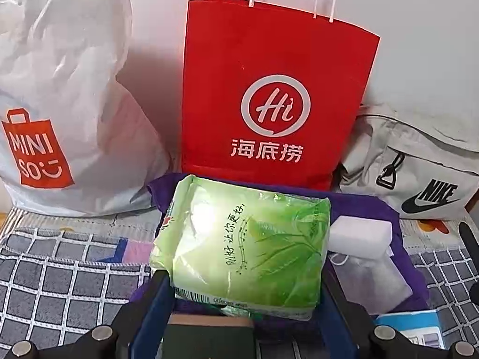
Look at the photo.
Question: Which side edge, left or right, could the white plastic bag at (75, 144) reach only after the longer sideways trip?
Answer: right

Question: Is it true that the part of the purple cloth at (360, 205) is anywhere but the left half of the image?
Answer: yes

Question: Should a rope on the white plastic bag at (75, 144) be pulled rightwards to centre it in the frame?
Answer: yes

